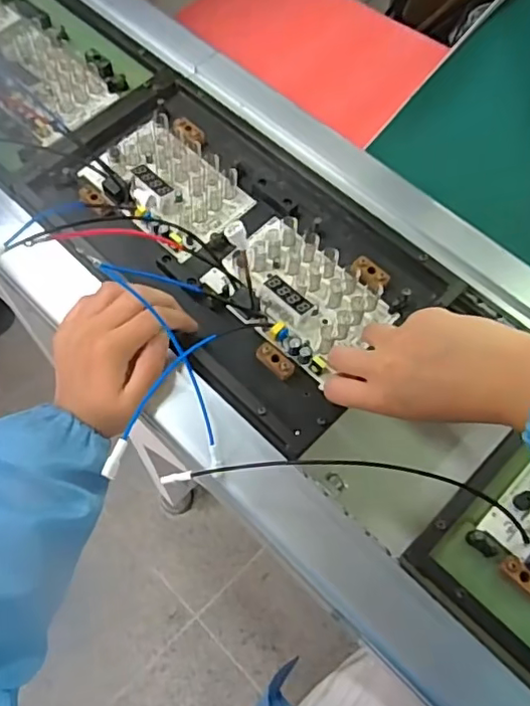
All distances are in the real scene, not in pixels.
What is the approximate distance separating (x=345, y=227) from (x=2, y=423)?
0.32 meters

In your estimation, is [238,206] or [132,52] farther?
[132,52]

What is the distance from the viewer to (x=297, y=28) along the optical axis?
74.1cm

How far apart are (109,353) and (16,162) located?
239 mm

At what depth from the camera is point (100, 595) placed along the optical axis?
3.576 ft

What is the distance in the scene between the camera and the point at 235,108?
56.1 centimetres

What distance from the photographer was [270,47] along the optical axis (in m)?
0.74

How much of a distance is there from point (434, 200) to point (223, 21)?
0.41 metres

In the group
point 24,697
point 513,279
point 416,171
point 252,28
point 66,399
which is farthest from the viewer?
point 24,697

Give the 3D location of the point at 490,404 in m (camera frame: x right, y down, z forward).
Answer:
(0.130, 0.031, 0.348)

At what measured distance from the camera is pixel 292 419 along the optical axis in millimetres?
430

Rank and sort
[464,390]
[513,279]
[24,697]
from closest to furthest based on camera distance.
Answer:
[464,390]
[513,279]
[24,697]

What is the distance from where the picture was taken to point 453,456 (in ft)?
1.75

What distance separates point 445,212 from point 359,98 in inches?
10.20

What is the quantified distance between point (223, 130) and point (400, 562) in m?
0.40

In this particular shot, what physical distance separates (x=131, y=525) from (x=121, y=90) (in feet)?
2.75

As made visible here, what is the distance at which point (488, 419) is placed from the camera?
35.0cm

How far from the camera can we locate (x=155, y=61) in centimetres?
58.2

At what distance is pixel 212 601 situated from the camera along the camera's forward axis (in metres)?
1.07

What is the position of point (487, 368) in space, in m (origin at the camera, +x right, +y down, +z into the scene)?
(0.127, 0.010, 0.348)

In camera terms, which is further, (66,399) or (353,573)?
(66,399)

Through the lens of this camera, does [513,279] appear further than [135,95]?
No

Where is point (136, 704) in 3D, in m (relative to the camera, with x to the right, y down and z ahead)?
(-0.232, 0.634, 1.007)
